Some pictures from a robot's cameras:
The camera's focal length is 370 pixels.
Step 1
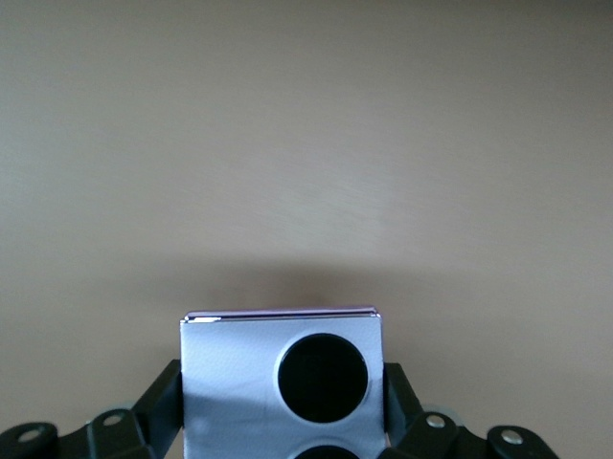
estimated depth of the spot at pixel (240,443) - 129 mm.
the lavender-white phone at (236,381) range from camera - 131 mm.
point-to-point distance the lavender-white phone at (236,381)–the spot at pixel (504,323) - 178 mm.
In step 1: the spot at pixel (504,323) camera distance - 229 mm.
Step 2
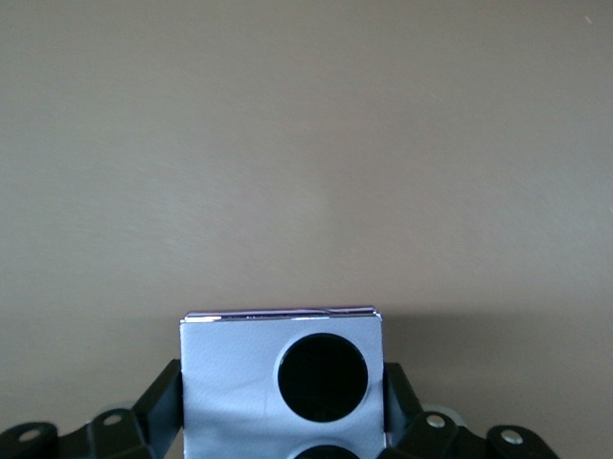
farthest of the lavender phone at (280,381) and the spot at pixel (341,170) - The spot at pixel (341,170).
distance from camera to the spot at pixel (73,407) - 198 mm.
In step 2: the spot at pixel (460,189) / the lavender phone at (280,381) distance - 162 mm.
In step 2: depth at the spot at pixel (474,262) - 223 mm.
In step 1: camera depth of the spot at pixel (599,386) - 227 mm.
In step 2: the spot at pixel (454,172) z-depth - 227 mm.
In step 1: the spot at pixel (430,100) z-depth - 232 mm.
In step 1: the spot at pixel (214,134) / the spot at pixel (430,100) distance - 137 mm.
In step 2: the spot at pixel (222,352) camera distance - 132 mm.
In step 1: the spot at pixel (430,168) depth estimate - 231 mm.
